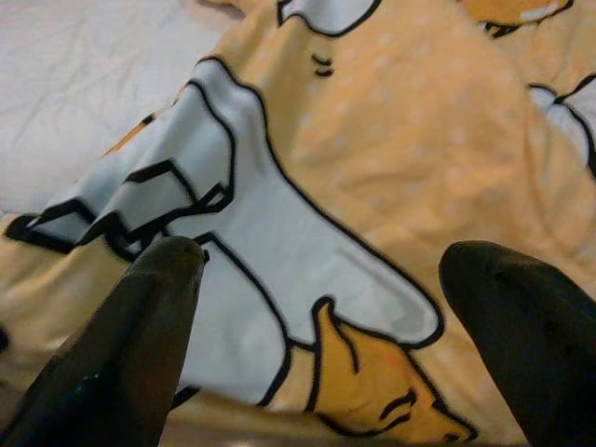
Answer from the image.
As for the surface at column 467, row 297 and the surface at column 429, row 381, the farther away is the surface at column 429, row 381.
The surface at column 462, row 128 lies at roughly 25.0 cm from the camera.
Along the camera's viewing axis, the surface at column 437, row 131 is 25.6 cm out.
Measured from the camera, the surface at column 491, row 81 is 25.1 cm away.
